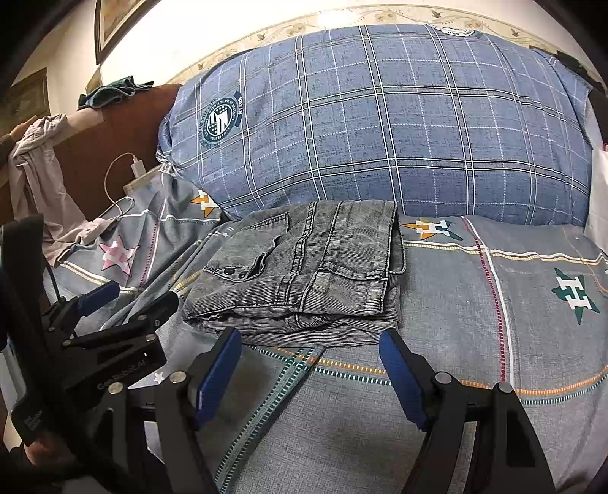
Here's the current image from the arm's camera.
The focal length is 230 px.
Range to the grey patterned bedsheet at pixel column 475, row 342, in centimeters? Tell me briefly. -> I'd say 17.5cm.
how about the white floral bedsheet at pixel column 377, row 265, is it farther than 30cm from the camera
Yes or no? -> I don't see a white floral bedsheet.
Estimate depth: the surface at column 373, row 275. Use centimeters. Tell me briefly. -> It's about 21.2cm away.
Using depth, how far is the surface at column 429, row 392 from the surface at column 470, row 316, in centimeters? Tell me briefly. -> Around 18.4cm.
